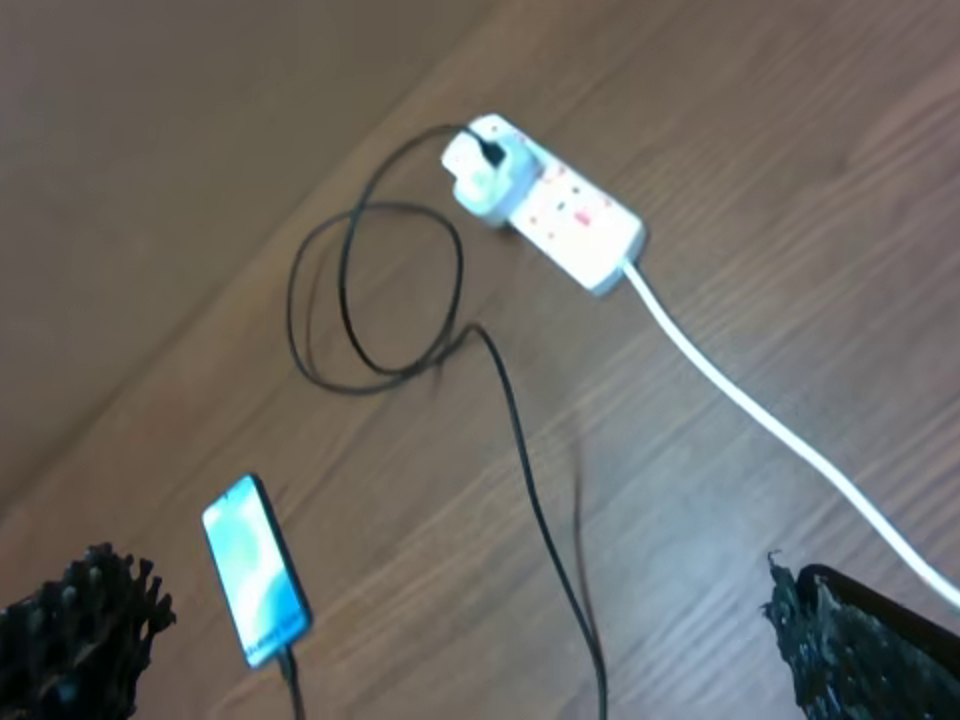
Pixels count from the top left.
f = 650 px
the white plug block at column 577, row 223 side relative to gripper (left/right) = right
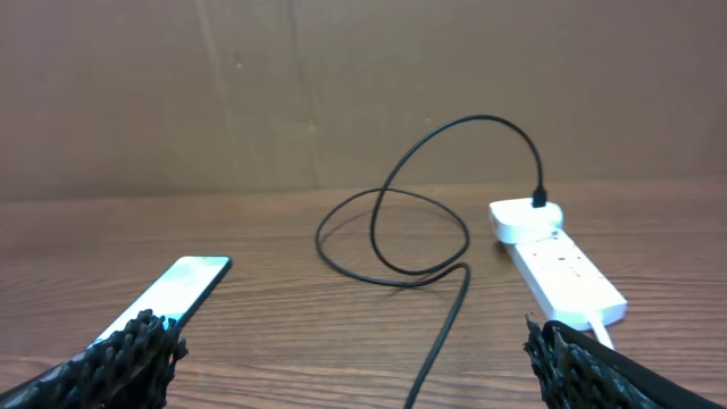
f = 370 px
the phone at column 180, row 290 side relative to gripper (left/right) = left
